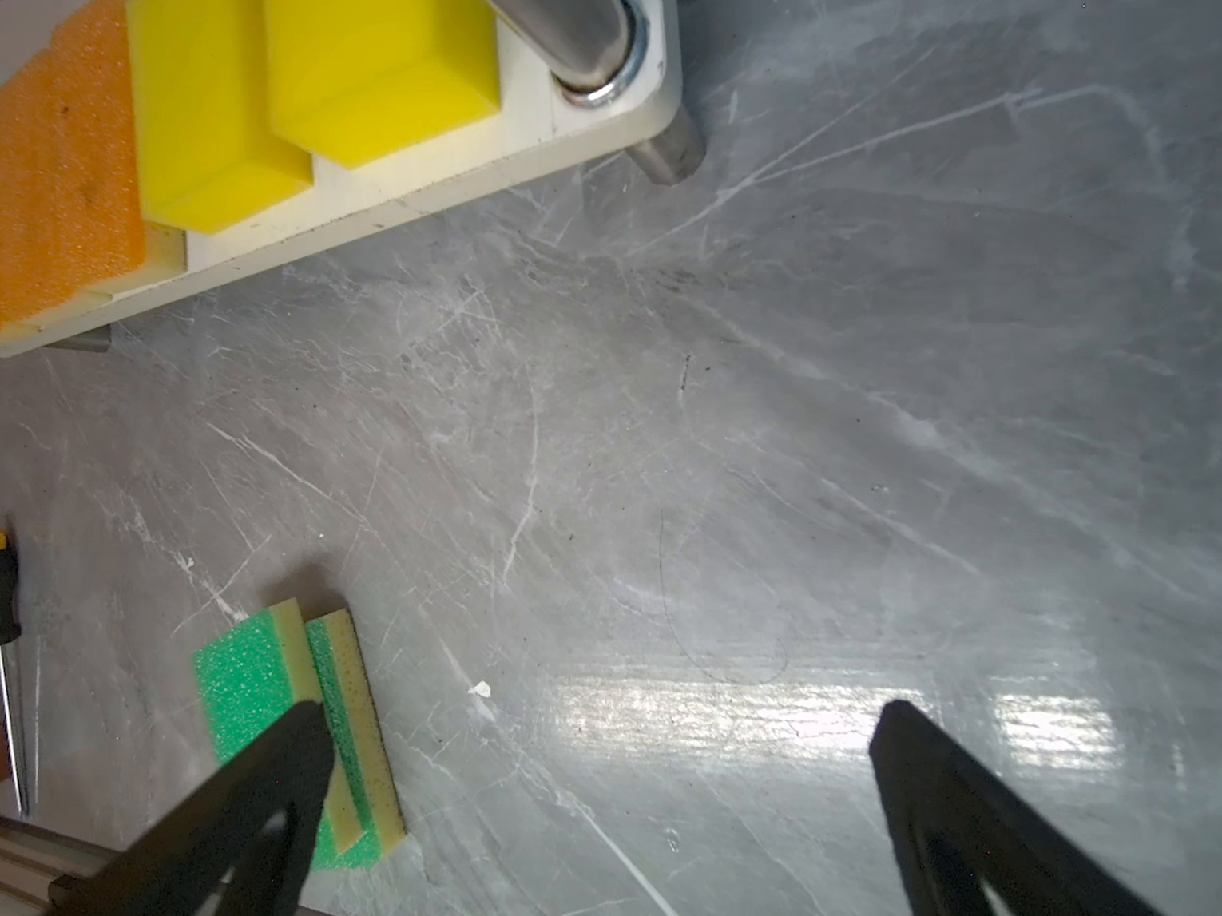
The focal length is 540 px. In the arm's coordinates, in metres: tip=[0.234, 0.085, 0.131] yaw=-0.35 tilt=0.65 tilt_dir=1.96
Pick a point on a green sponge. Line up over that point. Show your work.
Green sponge: at (331, 634)
Going straight down, the gripper lands at: (748, 563)
Error right in the picture ≈ -0.214 m
Error up in the picture ≈ -0.055 m
Picture right, in the arm's axes = (cos(yaw), sin(yaw)) = (cos(-0.35), sin(-0.35)) = (0.939, -0.343)
Picture up, in the arm's axes = (-sin(yaw), cos(yaw)) = (0.343, 0.939)
Move = error right * picture right + error up * picture up = -0.214 * (0.939, -0.343) + (-0.055) * (0.343, 0.939) = (-0.220, 0.022) m
Goal = tip + move = (0.234, 0.085) + (-0.220, 0.022) = (0.014, 0.107) m
Distance to move = sqrt((-0.220)^2 + 0.022^2) = 0.221 m
Lined up already (within 0.02 m)? 0.221 >= 0.02, so no
